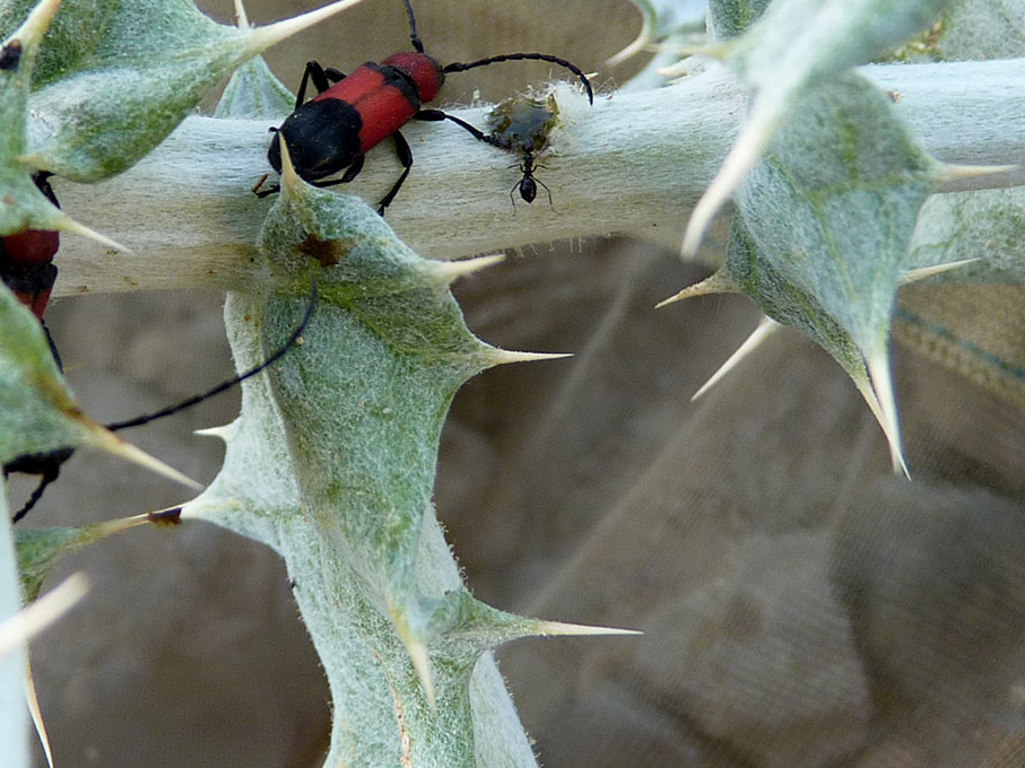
(1) How far into the scene is the red and black beetle near (375,106), counting from the camera?
A. 130 mm
B. 202 mm
Solution: A
